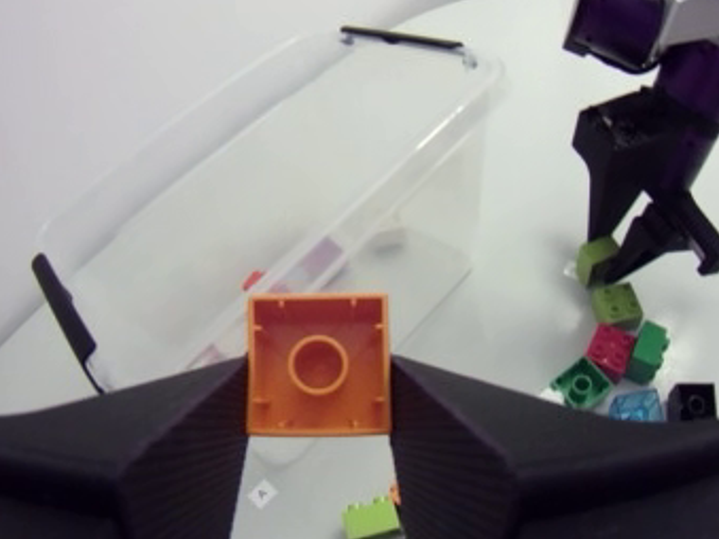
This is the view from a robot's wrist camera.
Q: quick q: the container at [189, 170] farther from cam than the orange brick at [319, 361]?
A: Yes.
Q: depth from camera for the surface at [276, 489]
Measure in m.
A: 0.309 m.
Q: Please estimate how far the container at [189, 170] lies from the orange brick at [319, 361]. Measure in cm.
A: 26.5 cm.
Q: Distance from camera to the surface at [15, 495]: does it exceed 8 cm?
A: No.
